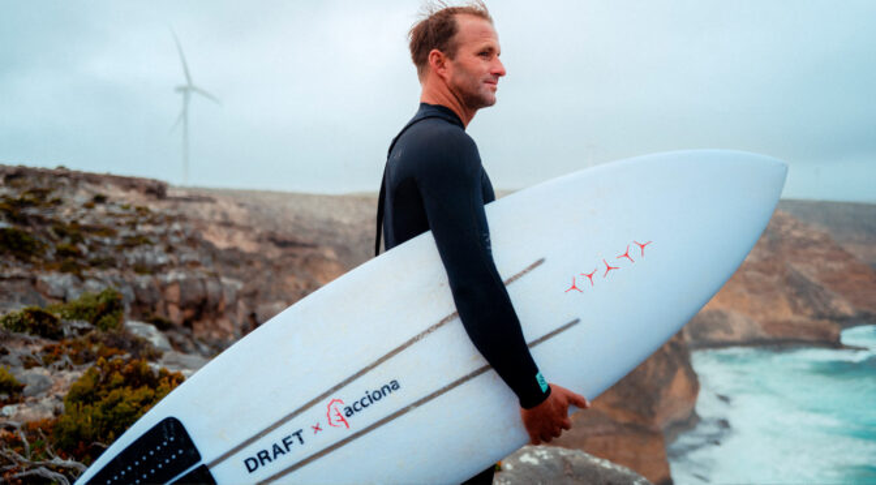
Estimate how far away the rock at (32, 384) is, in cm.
369.3
